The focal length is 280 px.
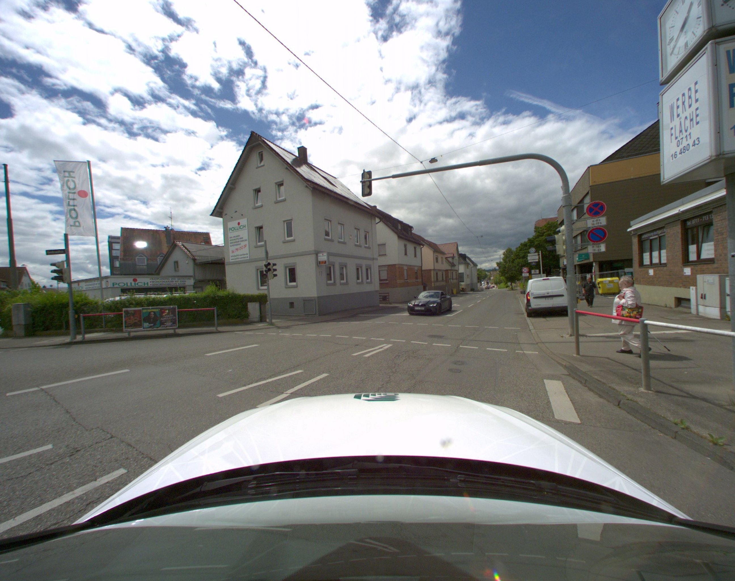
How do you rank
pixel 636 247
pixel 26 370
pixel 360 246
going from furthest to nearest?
1. pixel 360 246
2. pixel 636 247
3. pixel 26 370

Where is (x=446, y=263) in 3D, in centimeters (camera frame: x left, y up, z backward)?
(-1517, 524, -5664)

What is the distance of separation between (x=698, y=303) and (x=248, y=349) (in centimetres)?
1502

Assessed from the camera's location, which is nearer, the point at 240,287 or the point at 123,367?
the point at 123,367

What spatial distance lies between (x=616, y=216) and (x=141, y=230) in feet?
204

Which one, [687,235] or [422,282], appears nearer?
[687,235]

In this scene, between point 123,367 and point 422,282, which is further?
point 422,282

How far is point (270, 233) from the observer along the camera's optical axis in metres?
19.6

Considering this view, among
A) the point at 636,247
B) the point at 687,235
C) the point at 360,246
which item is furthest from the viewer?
the point at 360,246

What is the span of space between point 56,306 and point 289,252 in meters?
11.4

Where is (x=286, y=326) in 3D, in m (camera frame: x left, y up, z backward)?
(4.20, -1.83, -13.36)

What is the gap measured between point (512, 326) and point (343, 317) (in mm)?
9780

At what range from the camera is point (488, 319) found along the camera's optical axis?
13160 mm

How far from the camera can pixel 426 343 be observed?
299 inches

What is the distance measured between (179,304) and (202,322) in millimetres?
1273

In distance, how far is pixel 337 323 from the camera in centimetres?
1358

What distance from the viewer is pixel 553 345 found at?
6.77 metres

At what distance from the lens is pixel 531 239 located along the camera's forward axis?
4206 cm

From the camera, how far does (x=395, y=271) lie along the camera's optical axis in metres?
31.3

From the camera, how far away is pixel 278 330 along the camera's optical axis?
39.5ft

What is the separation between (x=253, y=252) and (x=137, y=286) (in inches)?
354

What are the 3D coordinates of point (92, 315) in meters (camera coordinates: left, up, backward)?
(11.21, -1.06, -11.02)

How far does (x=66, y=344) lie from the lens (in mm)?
10510
